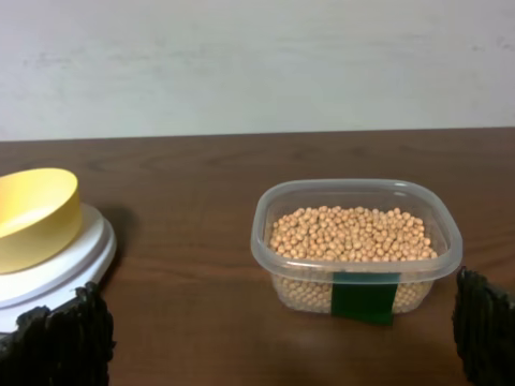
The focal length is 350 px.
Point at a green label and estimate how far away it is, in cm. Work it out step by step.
Position in the image: (361, 300)
Edge pixels: (333, 294), (394, 299)
Apparent span = √((394 - 333)² + (299 - 294)²) = 61 px
Real span ≈ 4.5 cm
Distance = focal length × real span / apparent span = 350 × 4.5 / 61 = 25.8 cm
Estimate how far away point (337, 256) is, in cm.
27.2
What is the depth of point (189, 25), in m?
0.532
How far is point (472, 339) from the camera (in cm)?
8.6
